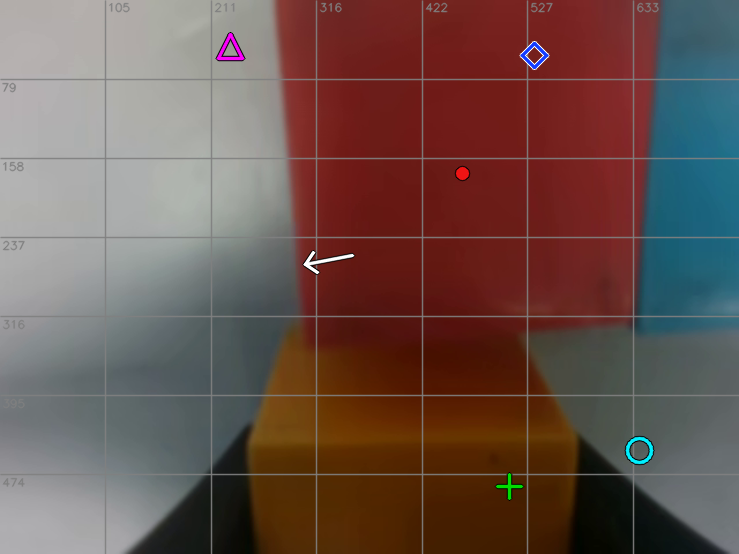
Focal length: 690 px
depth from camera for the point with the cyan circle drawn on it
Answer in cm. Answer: Around 13.1 cm.
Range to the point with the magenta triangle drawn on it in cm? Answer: Around 11.1 cm.
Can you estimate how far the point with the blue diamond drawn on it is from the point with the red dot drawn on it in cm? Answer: Around 1.5 cm.
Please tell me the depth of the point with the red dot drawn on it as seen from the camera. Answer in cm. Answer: Around 8.2 cm.
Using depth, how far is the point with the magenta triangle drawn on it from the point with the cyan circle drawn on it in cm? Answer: Around 10.2 cm.
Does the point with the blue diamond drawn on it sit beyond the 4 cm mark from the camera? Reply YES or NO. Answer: YES.
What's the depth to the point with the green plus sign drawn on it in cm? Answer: Around 9.1 cm.
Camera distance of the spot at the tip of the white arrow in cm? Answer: Around 8.5 cm.
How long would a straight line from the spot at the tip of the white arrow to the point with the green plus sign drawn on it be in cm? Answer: Around 3.9 cm.
